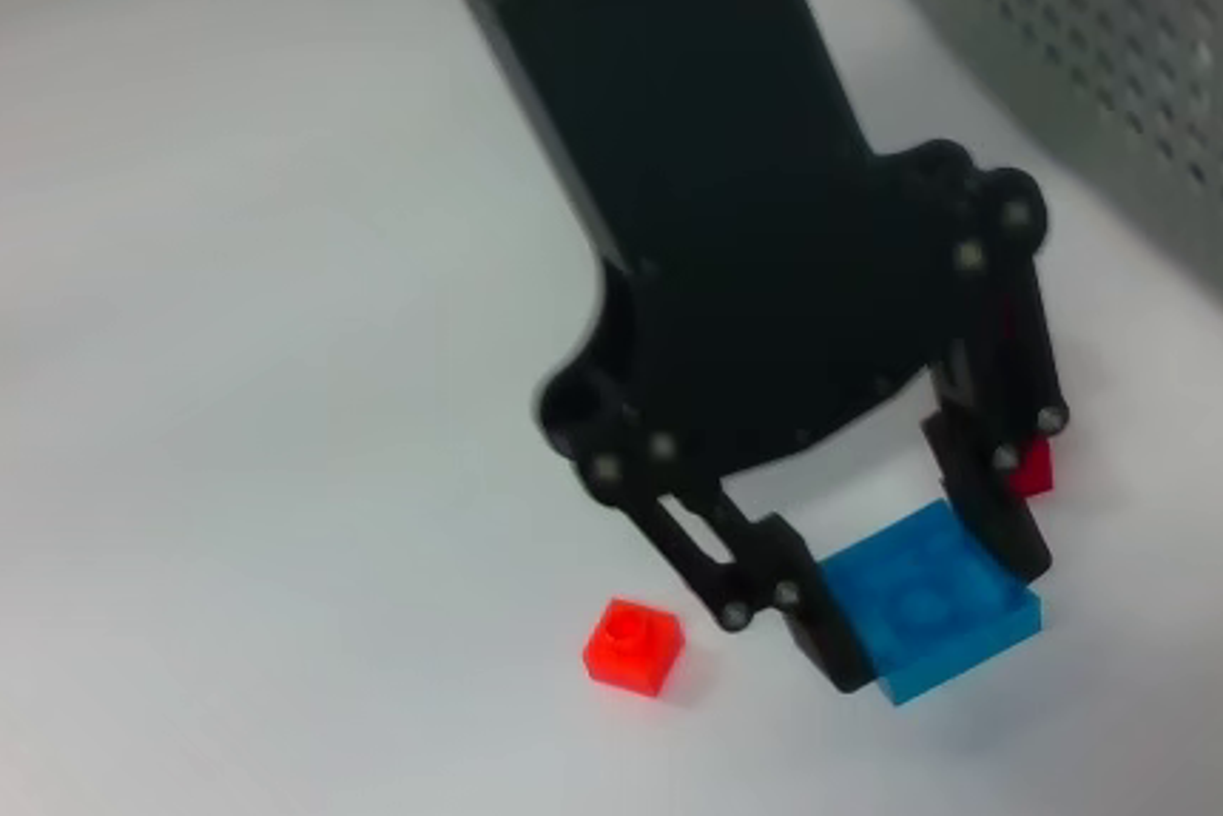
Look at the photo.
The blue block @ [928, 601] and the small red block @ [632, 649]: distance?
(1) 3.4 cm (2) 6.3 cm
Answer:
2
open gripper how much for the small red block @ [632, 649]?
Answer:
1.7 cm
